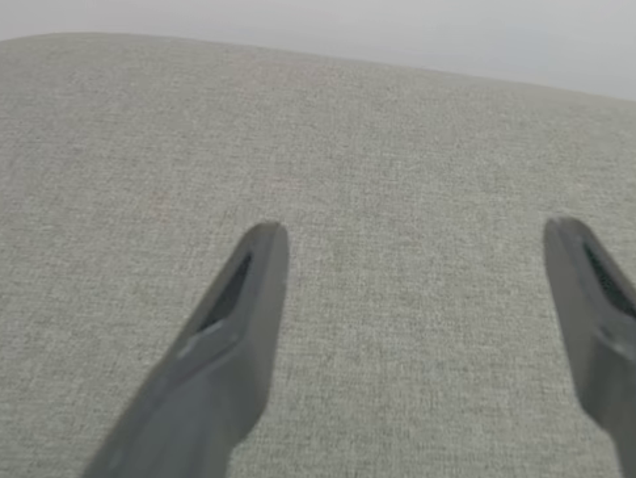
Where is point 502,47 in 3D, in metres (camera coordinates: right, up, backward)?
(0.156, 0.163, -0.524)

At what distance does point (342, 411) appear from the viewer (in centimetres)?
21.5

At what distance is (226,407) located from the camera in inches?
3.40

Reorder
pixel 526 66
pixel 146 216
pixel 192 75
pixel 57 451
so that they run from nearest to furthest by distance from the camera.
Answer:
pixel 57 451 → pixel 146 216 → pixel 192 75 → pixel 526 66

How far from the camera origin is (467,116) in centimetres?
34.1

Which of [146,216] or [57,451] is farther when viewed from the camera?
[146,216]

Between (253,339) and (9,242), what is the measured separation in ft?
0.673

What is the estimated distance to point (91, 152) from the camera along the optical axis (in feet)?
1.013

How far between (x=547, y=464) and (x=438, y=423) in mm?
36

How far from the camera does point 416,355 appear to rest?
229 mm

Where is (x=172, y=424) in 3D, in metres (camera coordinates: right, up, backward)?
(-0.016, -0.021, -0.081)

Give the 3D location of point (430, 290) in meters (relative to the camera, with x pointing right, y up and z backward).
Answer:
(0.043, -0.020, -0.250)

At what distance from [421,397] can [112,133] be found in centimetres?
19.6

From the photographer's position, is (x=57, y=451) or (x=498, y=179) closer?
(x=57, y=451)

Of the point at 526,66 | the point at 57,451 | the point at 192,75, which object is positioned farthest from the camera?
the point at 526,66

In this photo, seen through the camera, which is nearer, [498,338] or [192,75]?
[498,338]

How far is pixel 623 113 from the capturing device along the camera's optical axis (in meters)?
0.349

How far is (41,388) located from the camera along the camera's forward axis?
0.221 m

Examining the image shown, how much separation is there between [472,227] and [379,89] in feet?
0.395

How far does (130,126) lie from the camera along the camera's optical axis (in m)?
0.324

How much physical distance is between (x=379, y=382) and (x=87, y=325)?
10.1 centimetres

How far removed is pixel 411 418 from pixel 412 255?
0.234ft

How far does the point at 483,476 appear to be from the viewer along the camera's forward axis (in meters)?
0.200
